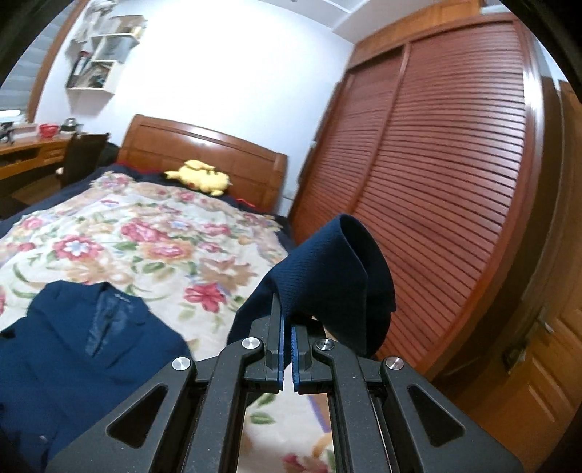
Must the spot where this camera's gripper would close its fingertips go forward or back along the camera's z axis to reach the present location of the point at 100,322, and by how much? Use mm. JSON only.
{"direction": "forward", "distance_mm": 244}

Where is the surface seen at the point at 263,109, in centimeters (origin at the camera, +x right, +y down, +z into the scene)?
(-18.7, -115.9, 172.2)

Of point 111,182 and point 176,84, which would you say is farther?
point 176,84

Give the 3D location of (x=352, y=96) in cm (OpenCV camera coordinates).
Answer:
(46.7, -99.1, 125.8)

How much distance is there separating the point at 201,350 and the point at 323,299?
479 millimetres

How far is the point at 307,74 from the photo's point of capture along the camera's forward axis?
1.66m

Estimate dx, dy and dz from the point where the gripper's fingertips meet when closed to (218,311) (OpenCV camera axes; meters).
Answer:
(-0.197, 0.171, 0.488)

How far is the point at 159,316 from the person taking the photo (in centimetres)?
50.4

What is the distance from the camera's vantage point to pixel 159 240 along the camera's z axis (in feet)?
2.87

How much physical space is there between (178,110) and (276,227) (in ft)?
4.46

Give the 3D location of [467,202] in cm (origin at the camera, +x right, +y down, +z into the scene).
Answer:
(49.7, -10.6, 45.0)

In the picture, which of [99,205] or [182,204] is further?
[182,204]

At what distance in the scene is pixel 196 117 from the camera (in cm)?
161.1

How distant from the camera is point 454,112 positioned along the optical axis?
1.630 ft

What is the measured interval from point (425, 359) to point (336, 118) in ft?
5.08

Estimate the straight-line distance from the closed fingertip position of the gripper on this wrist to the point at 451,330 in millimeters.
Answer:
535

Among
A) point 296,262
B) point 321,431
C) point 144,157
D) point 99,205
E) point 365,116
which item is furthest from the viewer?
point 144,157

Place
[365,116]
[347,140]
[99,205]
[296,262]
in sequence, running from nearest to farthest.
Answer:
1. [296,262]
2. [99,205]
3. [365,116]
4. [347,140]

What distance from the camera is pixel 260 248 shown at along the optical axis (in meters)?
1.08

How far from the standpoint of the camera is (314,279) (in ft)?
0.33

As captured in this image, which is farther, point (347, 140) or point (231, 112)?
point (231, 112)

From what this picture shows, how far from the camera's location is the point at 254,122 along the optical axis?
1.75 m

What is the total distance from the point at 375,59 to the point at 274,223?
1.38 m

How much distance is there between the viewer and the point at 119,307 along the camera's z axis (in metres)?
0.45

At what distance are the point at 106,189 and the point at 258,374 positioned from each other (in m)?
1.57

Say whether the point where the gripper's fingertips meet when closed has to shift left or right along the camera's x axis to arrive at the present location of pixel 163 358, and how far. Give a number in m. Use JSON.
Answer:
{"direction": "left", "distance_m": 0.251}

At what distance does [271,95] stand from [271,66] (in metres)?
0.30
